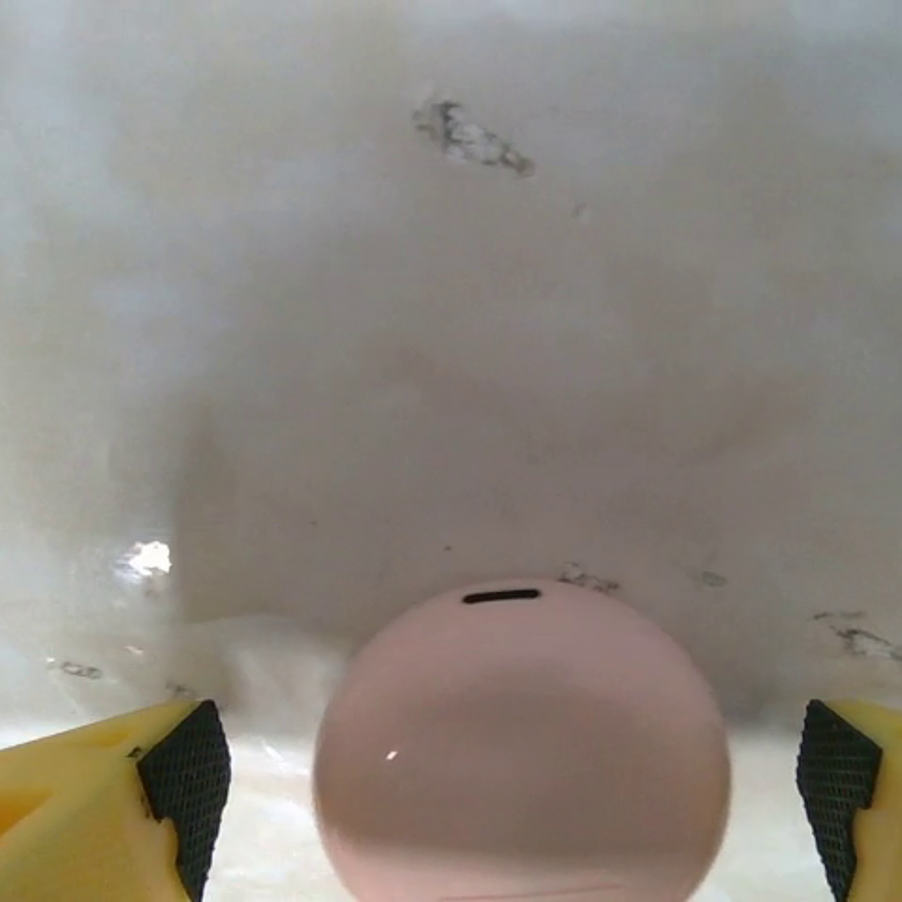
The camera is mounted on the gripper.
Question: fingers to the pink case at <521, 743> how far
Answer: 0.6 inches

